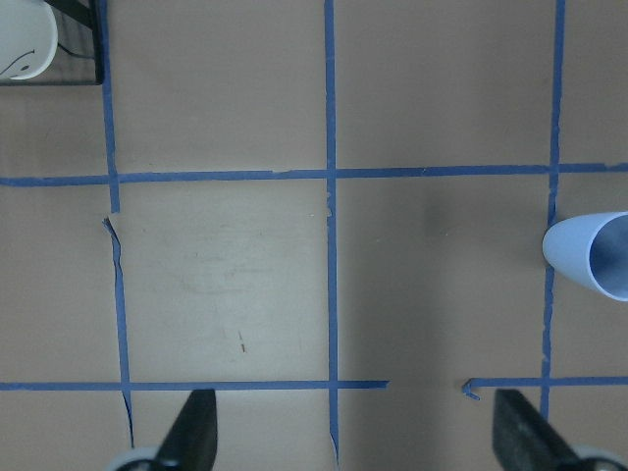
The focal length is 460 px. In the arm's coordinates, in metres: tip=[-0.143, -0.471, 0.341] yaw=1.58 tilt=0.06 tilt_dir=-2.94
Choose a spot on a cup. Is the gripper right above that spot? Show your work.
Cup: at (585, 247)
Spot straight below the gripper: (333, 270)
Offset right in the image ≈ 0.217 m
Offset up in the image ≈ 0.029 m
Image right, in the arm's axes = (cos(yaw), sin(yaw)) = (cos(1.58), sin(1.58)) = (-0.009, 1.000)
Image up, in the arm's axes = (-sin(yaw), cos(yaw)) = (-1.000, -0.009)
Move = offset right * image right + offset up * image up = 0.217 * (-0.009, 1.000) + 0.029 * (-1.000, -0.009) = (-0.031, 0.217) m
New position = tip + move = (-0.143, -0.471) + (-0.031, 0.217) = (-0.174, -0.254) m
Distance to move = sqrt((-0.031)^2 + 0.217^2) = 0.219 m
Lined up (within 0.02 m)? 0.219 >= 0.02, so no
